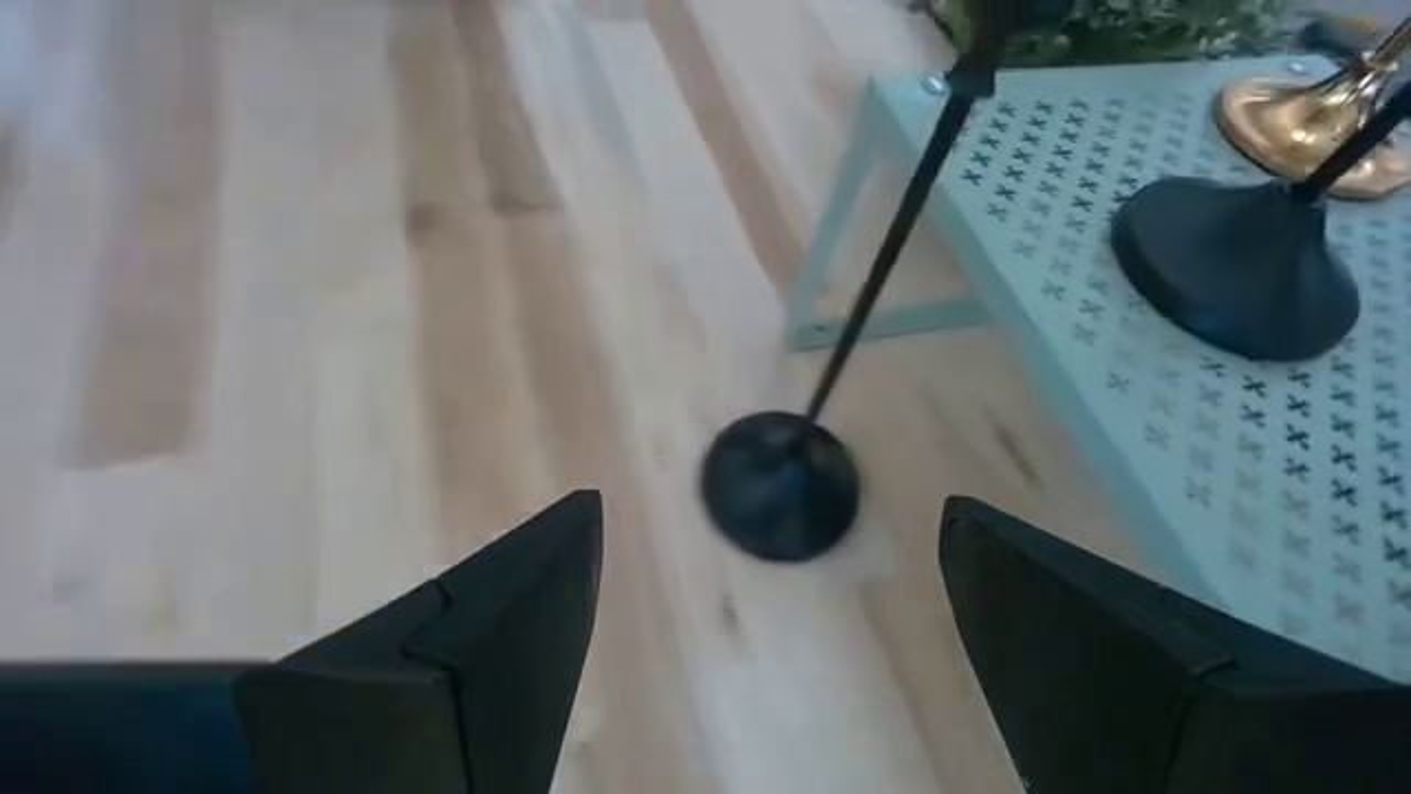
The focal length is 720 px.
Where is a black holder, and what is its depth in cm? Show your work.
Pixel: (1226, 261)
Edges: (1268, 183), (1330, 346)
Size in the image = √((1330 - 1268)² + (346 - 183)²) = 174 px
True size ≈ 4.6 cm
Depth = focal length × true size / size in the image = 720 × 4.6 / 174 = 19.0 cm
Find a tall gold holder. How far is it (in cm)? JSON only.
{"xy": [1286, 120], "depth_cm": 24.6}
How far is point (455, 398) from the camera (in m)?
0.310
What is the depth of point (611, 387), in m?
0.322
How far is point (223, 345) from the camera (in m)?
0.310
